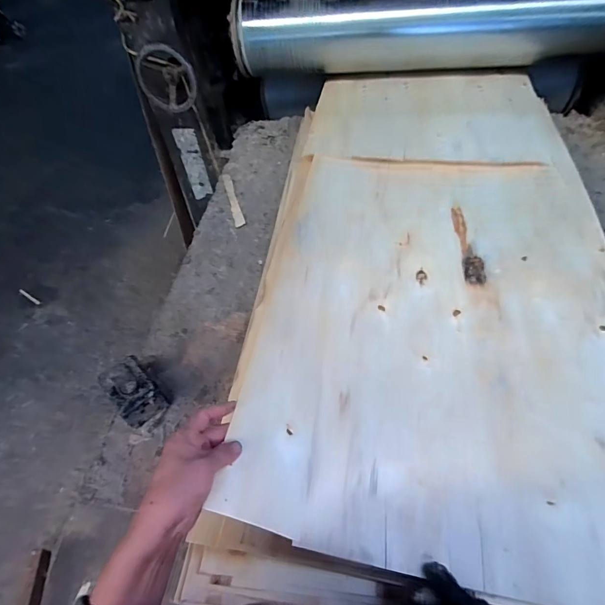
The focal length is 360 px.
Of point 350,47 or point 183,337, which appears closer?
point 183,337

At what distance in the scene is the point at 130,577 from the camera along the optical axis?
11.30 inches

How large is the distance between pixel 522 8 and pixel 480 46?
5.22 inches

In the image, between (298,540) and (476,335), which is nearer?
(298,540)

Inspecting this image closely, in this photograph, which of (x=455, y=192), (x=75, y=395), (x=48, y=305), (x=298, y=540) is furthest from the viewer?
(x=48, y=305)

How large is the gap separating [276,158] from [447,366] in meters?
0.803

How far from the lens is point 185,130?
3.759 ft

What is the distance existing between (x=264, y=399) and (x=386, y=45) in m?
1.121

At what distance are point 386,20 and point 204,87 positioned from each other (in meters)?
0.550

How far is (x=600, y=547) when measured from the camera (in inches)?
16.59

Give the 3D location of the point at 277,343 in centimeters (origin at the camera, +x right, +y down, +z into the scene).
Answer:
(-3.6, 6.1, 52.3)

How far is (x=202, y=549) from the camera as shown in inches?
18.69

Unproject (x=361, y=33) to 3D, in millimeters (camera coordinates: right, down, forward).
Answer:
(167, -761, 1068)

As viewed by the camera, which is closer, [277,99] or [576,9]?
[576,9]

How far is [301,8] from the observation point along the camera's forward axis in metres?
1.032

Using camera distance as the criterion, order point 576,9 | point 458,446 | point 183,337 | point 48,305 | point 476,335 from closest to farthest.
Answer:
1. point 458,446
2. point 476,335
3. point 183,337
4. point 576,9
5. point 48,305

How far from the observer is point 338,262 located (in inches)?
27.97

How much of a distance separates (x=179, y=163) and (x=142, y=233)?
1.105m

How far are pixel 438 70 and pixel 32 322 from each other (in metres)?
2.058

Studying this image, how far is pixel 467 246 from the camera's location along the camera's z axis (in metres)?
0.753

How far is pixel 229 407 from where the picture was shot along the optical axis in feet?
1.362

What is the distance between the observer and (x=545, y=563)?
416 mm

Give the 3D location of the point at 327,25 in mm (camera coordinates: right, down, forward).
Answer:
(70, -773, 1055)
